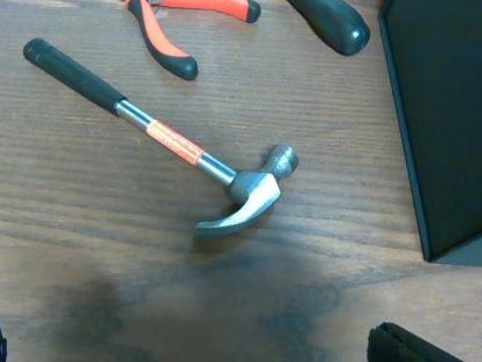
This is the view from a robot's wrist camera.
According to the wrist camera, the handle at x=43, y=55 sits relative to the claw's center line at 2.1 inches up.
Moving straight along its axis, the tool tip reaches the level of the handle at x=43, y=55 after 7.1 inches.
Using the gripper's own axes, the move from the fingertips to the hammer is 1.2 inches right, 0.0 inches up and 3.8 inches forward.
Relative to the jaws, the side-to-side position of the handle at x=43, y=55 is 3.5 inches left.
